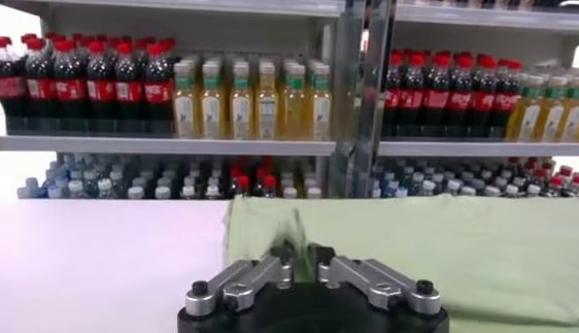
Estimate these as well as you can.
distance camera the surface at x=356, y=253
The surface at x=356, y=253 lies at roughly 31.1 centimeters from the camera.

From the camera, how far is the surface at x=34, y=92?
The z-distance from the camera to the surface at x=34, y=92 is 82.2 centimeters.

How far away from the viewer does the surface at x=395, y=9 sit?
The camera's distance to the surface at x=395, y=9 comes out to 78.1 centimeters.

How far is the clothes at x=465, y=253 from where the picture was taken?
From the lens, the clothes at x=465, y=253 are about 32.3 centimeters away.

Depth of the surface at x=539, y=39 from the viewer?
Along the camera's viewing axis, the surface at x=539, y=39 is 129.8 centimeters out.

